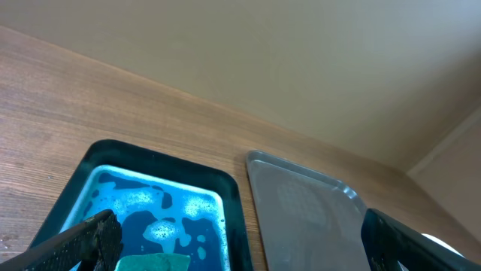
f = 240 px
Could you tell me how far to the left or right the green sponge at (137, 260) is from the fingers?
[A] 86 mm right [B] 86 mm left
[B] 86 mm left
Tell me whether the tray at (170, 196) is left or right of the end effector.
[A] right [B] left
[B] left
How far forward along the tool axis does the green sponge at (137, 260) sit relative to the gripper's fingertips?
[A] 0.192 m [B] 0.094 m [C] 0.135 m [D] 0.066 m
[D] 0.066 m
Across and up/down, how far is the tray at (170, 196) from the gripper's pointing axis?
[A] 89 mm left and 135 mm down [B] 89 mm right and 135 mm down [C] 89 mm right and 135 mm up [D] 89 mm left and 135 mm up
[A] 89 mm left and 135 mm down
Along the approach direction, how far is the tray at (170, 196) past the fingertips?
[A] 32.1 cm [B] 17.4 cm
[B] 17.4 cm
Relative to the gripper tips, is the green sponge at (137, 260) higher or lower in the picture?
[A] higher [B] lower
[B] lower
